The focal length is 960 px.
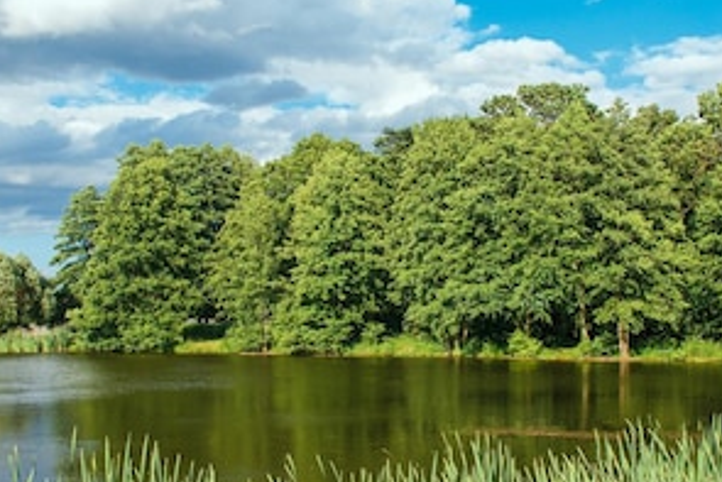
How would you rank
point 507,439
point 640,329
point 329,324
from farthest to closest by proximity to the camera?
point 329,324 → point 640,329 → point 507,439

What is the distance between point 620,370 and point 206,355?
17.6 metres

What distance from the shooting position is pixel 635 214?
32.7 meters

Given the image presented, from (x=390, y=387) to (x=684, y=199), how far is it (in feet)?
54.6

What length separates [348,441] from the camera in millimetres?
16034

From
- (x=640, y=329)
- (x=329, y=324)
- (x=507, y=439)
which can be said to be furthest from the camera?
(x=329, y=324)

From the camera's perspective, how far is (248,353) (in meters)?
40.1

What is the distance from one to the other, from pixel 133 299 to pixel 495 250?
17059 millimetres

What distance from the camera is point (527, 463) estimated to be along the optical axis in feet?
42.7

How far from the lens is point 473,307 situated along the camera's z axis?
115 feet

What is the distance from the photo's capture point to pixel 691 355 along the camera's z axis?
32.4m

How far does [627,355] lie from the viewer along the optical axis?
108 feet

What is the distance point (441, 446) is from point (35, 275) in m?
40.8

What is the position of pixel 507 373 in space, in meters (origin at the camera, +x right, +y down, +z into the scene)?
(4.43, 3.97, 28.66)

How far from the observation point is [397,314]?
138ft

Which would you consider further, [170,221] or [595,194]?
[170,221]

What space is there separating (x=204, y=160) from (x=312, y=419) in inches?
1278

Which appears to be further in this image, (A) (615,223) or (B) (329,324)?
(B) (329,324)

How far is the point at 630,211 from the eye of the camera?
33.4 m

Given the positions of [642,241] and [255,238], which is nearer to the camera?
[642,241]

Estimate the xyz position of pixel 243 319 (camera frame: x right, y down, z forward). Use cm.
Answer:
(-507, 340, 4197)

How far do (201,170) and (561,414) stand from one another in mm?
33049

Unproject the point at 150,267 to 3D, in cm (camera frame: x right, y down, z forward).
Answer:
(-944, 120, 4369)
